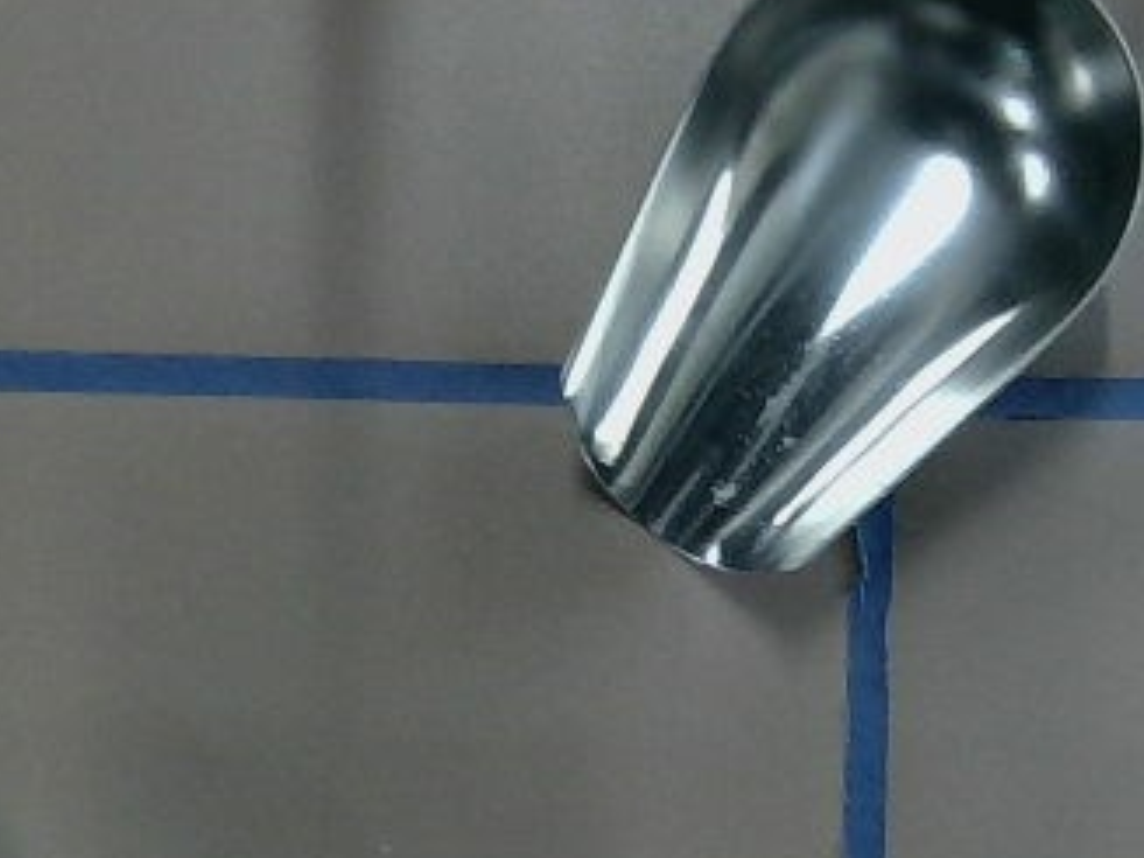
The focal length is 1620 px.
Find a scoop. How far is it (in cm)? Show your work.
Location: (890, 201)
Edge pixels: (731, 34), (1121, 239)
Apparent span = √((1121 − 731)² + (239 − 34)²) = 441 px
Actual span ≈ 9.5 cm
Distance = focal length × actual span ÷ apparent span = 1620 × 9.5 ÷ 441 = 34.9 cm
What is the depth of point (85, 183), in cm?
39.4
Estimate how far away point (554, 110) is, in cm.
39.1
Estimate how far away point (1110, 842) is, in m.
0.375
